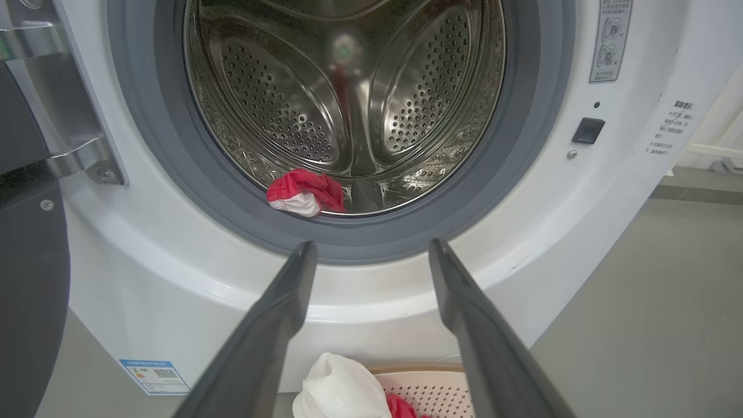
* **the fabric seen at [303, 193]_width (inches):** 2.1
* **the fabric seen at [303, 193] z-depth (inches):** 12.9
